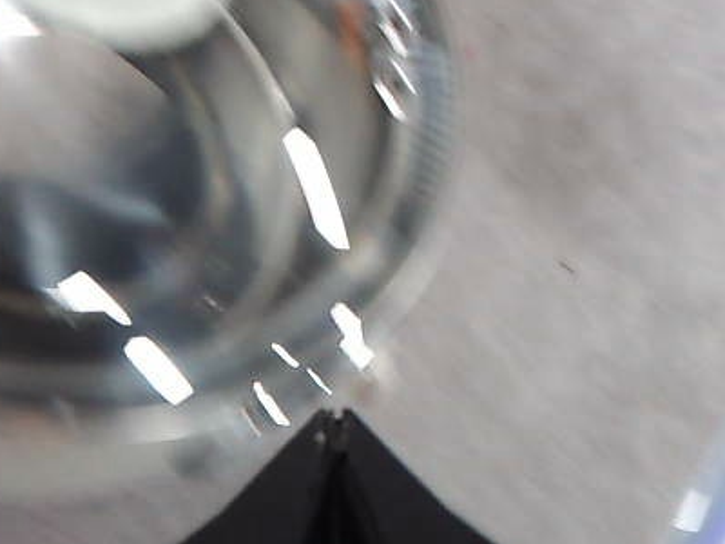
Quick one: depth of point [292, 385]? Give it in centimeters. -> 23.7
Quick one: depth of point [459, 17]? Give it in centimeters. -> 48.7
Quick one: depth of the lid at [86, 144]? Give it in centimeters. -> 32.4
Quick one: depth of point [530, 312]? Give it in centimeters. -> 43.7
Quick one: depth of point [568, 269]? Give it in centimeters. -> 45.8
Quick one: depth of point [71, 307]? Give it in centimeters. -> 30.4
